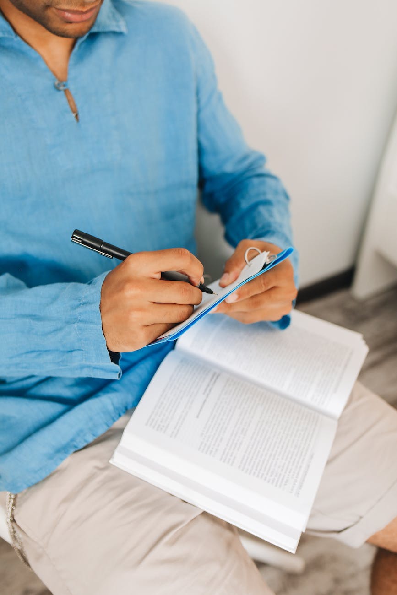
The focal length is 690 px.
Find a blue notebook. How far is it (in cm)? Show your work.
Location: (223, 293)
Edge pixels: (152, 344), (290, 246)
Size in the image = √((290 − 152)² + (344 − 246)²) = 169 px
Physical size ≈ 15.5 cm
Distance from the camera = focal length × physical size ÷ size in the image = 690 × 15.5 ÷ 169 = 63.3 cm
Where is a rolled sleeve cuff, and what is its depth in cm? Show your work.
Location: (95, 334)
Edge pixels: (88, 283), (102, 377)
Size in the image = √((102 − 88)² + (377 − 283)²) = 95 px
Physical size ≈ 9.1 cm
Distance from the camera = focal length × physical size ÷ size in the image = 690 × 9.1 ÷ 95 = 66.1 cm
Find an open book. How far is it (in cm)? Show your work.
Location: (244, 420)
Edge pixels: (166, 489), (351, 331)
Size in the image = √((351 − 166)² + (489 − 331)²) = 243 px
Physical size ≈ 25.2 cm
Distance from the camera = focal length × physical size ÷ size in the image = 690 × 25.2 ÷ 243 = 71.6 cm
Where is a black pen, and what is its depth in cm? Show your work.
Location: (122, 255)
Edge pixels: (71, 235), (213, 292)
Size in the image = √((213 − 71)² + (292 − 235)²) = 153 px
Physical size ≈ 14.2 cm
Distance from the camera = focal length × physical size ÷ size in the image = 690 × 14.2 ÷ 153 = 64.0 cm
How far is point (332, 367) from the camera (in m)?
0.761
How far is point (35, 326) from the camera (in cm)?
67.5
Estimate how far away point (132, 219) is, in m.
0.802
